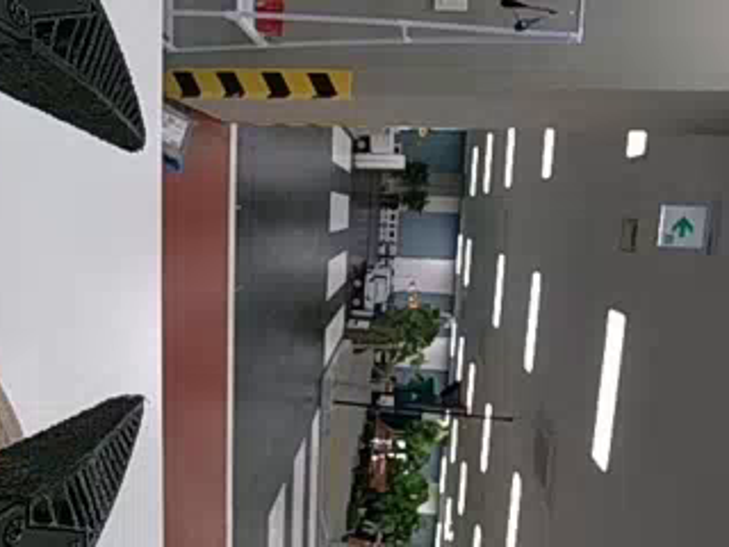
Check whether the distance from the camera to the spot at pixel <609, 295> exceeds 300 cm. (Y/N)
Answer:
Y.
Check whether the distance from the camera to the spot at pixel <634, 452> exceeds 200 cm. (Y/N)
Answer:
Y.
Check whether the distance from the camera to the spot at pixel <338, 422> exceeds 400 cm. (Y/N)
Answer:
Y.
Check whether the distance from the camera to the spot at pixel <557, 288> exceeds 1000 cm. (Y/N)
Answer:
N.
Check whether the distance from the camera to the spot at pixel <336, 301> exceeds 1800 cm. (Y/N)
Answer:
N.
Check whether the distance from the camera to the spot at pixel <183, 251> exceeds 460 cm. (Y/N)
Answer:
N.
